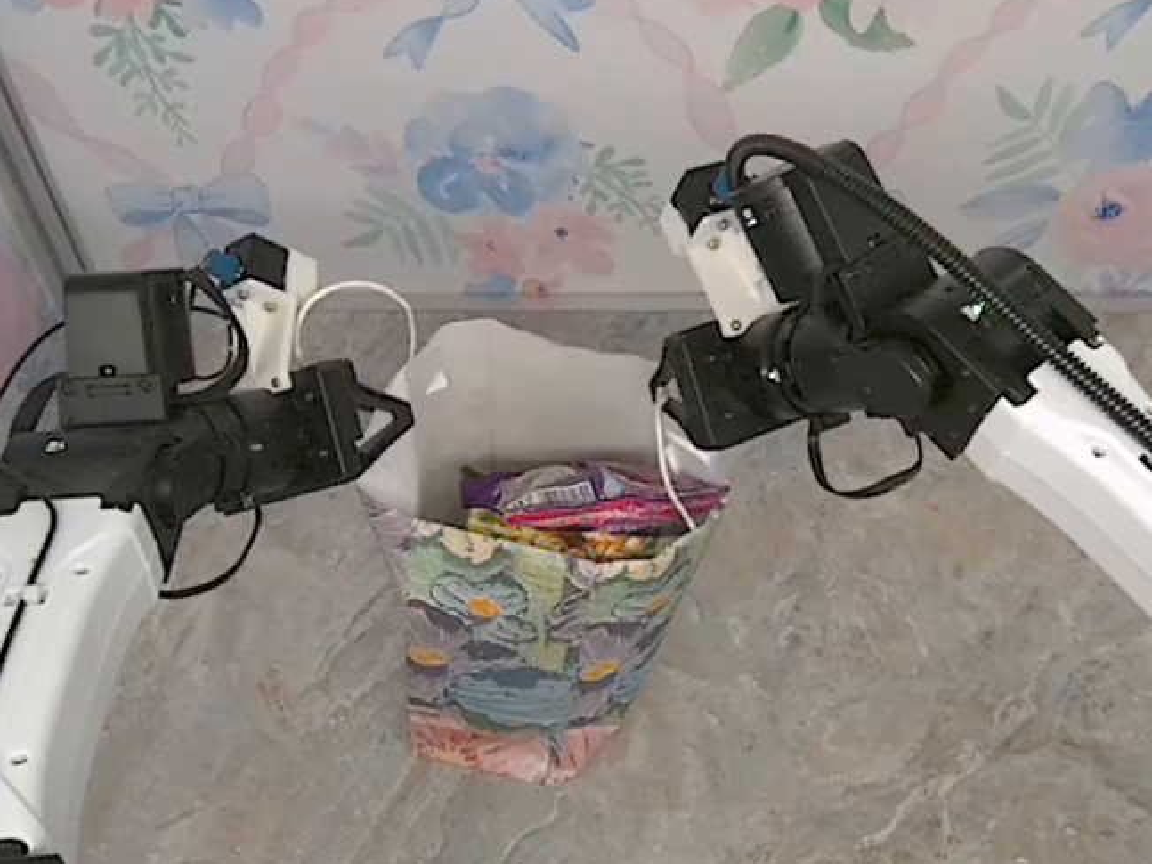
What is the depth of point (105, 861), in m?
0.901
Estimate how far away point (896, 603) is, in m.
1.030
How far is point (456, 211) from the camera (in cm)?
119.0
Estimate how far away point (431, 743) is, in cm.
94.0
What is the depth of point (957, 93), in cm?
110.1
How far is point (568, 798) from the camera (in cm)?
93.2
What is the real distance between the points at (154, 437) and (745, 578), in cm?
54.7
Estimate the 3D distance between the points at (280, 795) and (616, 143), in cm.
59.6
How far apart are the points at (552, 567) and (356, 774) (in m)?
0.289
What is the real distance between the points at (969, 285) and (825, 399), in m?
0.124
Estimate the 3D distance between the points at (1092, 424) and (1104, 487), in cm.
2.6
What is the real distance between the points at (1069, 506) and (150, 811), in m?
0.680
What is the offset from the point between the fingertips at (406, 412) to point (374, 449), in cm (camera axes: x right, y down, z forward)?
-1.1, 2.3, -4.2
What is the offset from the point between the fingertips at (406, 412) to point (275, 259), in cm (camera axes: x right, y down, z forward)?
-6.3, -8.6, -7.0
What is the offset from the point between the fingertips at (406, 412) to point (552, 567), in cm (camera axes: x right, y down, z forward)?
9.6, 9.0, -6.9
